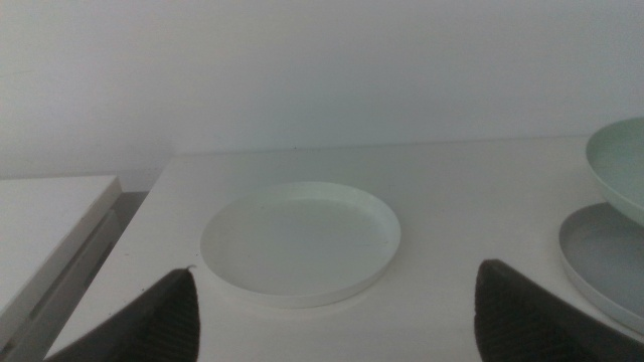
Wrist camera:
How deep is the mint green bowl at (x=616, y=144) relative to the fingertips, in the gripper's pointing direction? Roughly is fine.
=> 30 cm
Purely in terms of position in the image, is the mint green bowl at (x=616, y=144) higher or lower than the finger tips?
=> higher
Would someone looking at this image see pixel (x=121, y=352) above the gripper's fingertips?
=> no
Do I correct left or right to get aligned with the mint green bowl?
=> right
